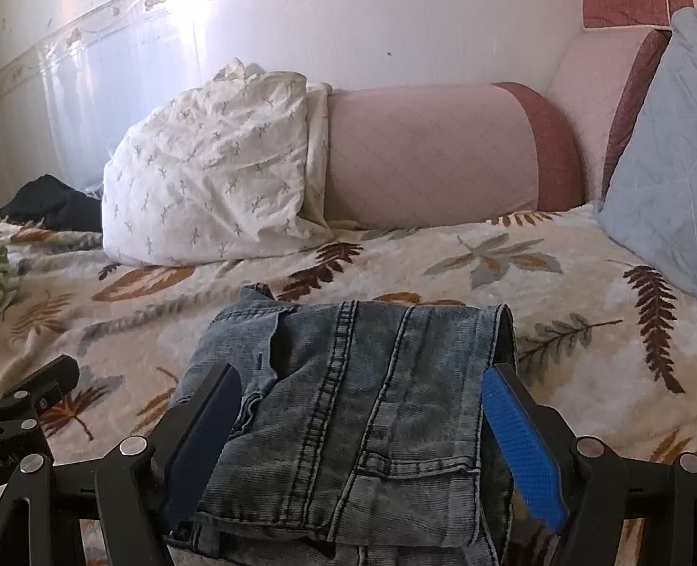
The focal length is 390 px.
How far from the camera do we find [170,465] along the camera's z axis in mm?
68

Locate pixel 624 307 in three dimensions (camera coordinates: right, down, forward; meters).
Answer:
(0.288, 0.029, 0.329)

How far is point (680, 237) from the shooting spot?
0.339 metres

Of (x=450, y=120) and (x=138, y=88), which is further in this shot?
(x=138, y=88)

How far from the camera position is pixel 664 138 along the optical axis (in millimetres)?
360

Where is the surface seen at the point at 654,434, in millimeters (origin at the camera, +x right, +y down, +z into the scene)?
(215, 111, 194)

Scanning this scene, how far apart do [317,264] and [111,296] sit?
0.299 meters

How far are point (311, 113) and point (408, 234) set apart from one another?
0.817 ft

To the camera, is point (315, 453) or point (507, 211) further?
point (507, 211)

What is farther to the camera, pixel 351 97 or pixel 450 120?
pixel 351 97

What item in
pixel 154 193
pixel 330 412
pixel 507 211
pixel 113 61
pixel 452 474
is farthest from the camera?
pixel 113 61

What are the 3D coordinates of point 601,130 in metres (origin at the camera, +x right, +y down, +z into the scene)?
(0.439, -0.260, 0.526)

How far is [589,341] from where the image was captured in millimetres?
298

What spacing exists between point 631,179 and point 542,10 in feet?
1.723

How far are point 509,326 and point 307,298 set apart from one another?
0.228 m

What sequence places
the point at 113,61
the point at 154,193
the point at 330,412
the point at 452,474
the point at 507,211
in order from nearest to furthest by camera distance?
1. the point at 452,474
2. the point at 330,412
3. the point at 154,193
4. the point at 507,211
5. the point at 113,61

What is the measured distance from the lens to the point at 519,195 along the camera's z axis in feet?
1.844

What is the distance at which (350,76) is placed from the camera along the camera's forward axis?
76.5cm

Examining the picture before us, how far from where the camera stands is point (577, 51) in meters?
0.615

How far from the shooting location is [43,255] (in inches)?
22.74

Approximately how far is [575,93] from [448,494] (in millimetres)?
757

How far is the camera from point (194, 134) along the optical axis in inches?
21.61

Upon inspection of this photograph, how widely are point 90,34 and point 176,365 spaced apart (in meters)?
0.982
